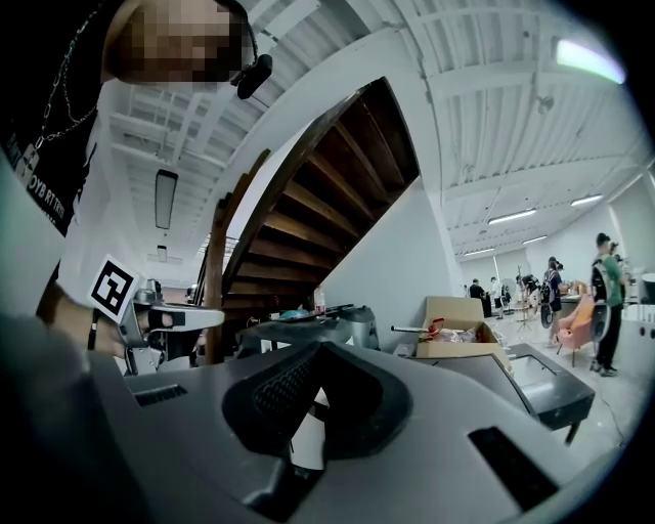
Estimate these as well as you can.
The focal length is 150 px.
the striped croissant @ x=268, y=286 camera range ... Not in view
